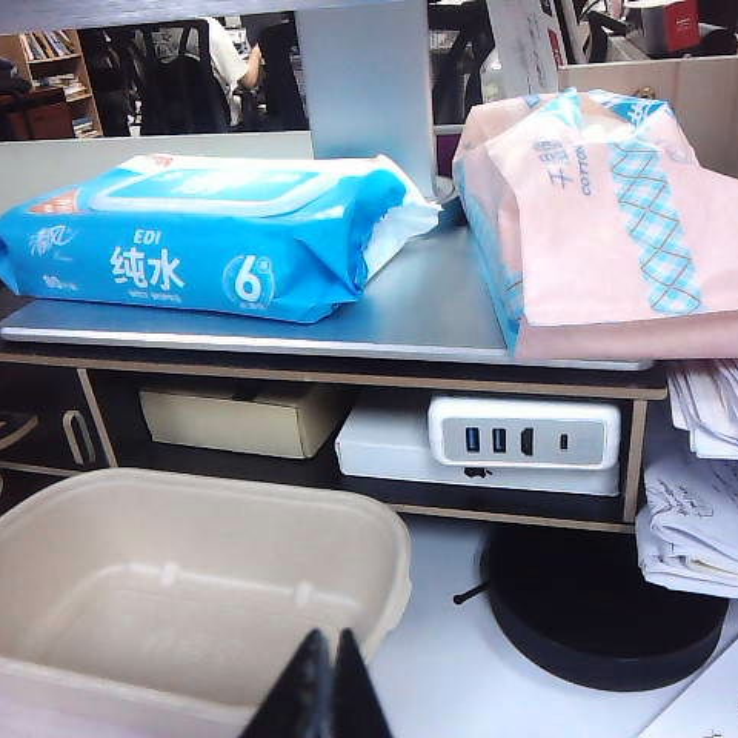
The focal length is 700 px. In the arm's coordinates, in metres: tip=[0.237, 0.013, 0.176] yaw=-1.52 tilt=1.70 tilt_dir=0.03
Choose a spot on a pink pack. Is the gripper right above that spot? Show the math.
Pink pack: pixel (623, 216)
Where the gripper would land: below the picture
Error right in the picture ≈ 0.087 m
Error up in the picture ≈ 0.180 m
Picture right, in the arm's axes = (cos(yaw), sin(yaw)) = (cos(-1.52), sin(-1.52)) = (0.051, -0.999)
Picture up, in the arm's axes = (-sin(yaw), cos(yaw)) = (0.999, 0.051)
Move = error right × picture right + error up × picture up = 0.087 × (0.051, -0.999) + 0.180 × (0.999, 0.051) = (0.184, -0.078) m
Goal = tip + move = (0.237, 0.013) + (0.184, -0.078) = (0.421, -0.065) m
Length of the move = √(0.184² + (-0.078)²) = 0.200 m
Lined up (within 0.02 m)? 0.200 ≥ 0.02, so no
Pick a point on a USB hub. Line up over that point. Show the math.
USB hub: pixel (523, 434)
Where the gripper would land: below the picture
Error right in the picture ≈ 0.051 m
Error up in the picture ≈ 0.181 m
Picture right, in the arm's axes = (cos(yaw), sin(yaw)) = (cos(-1.52), sin(-1.52)) = (0.051, -0.999)
Picture up, in the arm's axes = (-sin(yaw), cos(yaw)) = (0.999, 0.051)
Move = error right × picture right + error up × picture up = 0.051 × (0.051, -0.999) + 0.181 × (0.999, 0.051) = (0.183, -0.042) m
Goal = tip + move = (0.237, 0.013) + (0.183, -0.042) = (0.420, -0.029) m
Length of the move = √(0.183² + (-0.042)²) = 0.188 m
Lined up before the move (within 0.02 m)? 0.188 ≥ 0.02, so no
